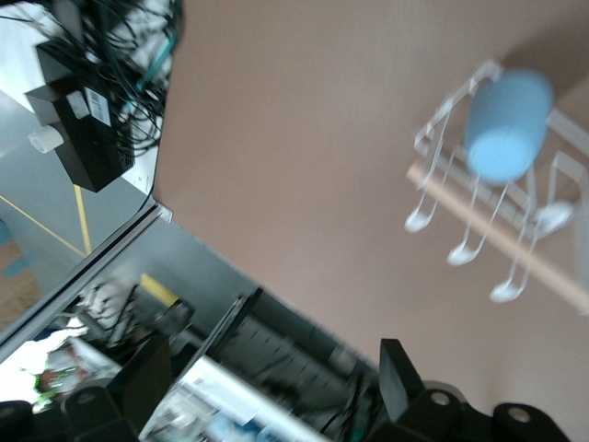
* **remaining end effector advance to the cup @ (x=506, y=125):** 15.4 centimetres
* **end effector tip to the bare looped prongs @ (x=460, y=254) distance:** 32.1 centimetres
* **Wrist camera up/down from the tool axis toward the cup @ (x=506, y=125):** Up
